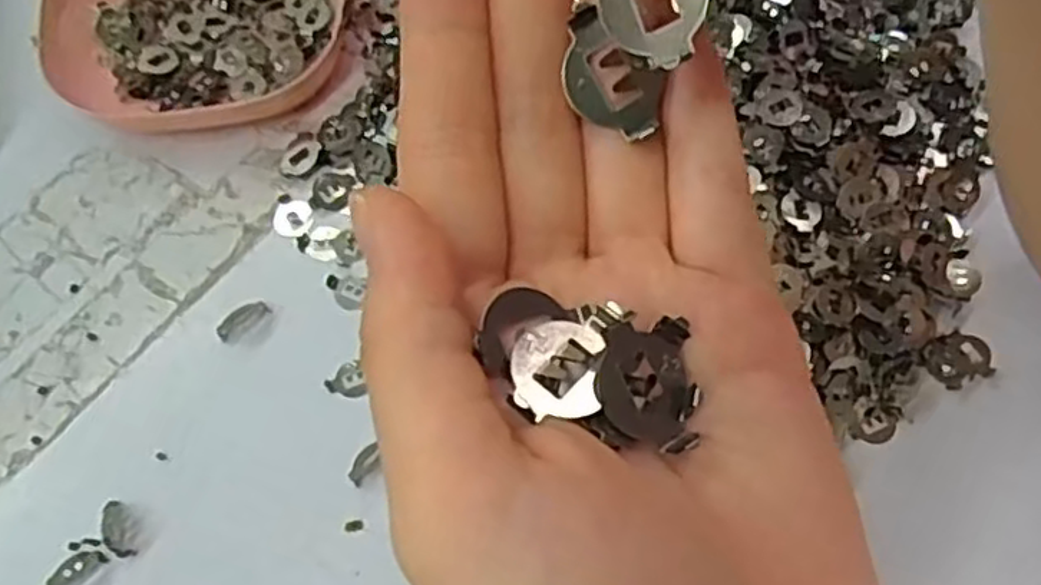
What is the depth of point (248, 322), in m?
0.365
